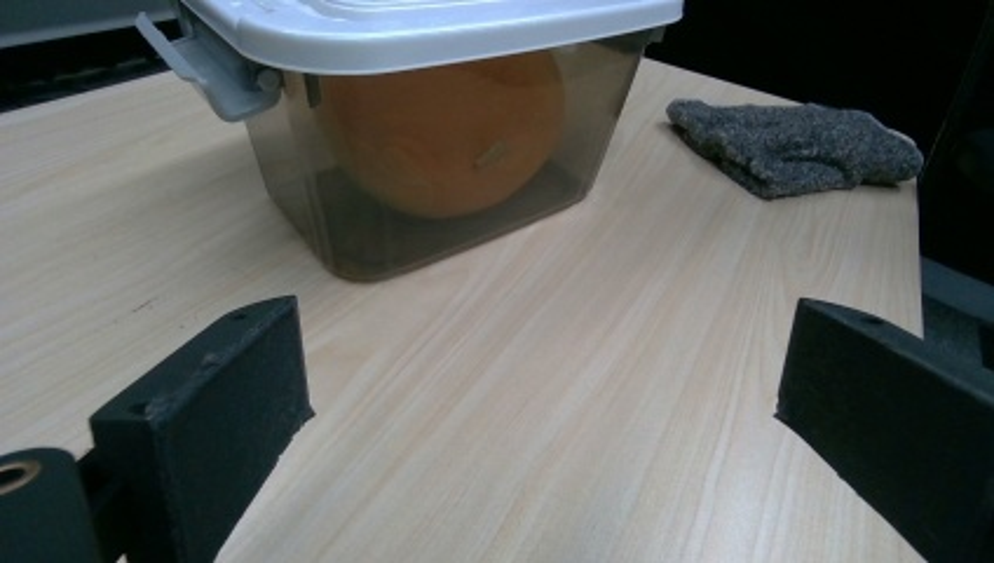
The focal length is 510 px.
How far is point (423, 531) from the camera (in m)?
0.185
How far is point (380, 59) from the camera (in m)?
0.182
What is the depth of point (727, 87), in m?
0.556
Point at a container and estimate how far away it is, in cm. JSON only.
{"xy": [430, 109], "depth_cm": 22.4}
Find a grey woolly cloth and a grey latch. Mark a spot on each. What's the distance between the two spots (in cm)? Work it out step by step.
Grey woolly cloth: at (791, 148), depth ~ 40.4 cm
Grey latch: at (235, 83), depth ~ 20.5 cm
Gap in the image plane ~ 34.2 cm
Depth gap = 40.4 - 20.5 = 19.9 cm
Distance = sqrt(gap in the image plane**2 + depth gap**2) = sqrt(34.2**2 + 19.9**2) = 39.6 cm
